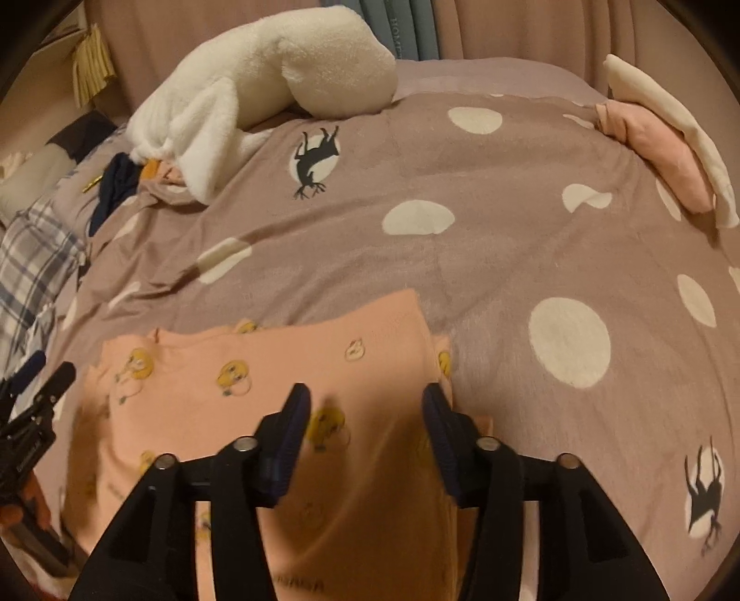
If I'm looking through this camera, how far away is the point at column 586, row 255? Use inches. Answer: 7.4 in
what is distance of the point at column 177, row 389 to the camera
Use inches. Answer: 6.4 in
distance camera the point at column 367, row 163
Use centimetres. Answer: 28.8 cm
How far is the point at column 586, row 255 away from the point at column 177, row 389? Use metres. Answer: 0.335 m
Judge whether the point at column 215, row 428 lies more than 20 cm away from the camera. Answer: no
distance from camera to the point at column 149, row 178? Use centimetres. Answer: 33.1 cm
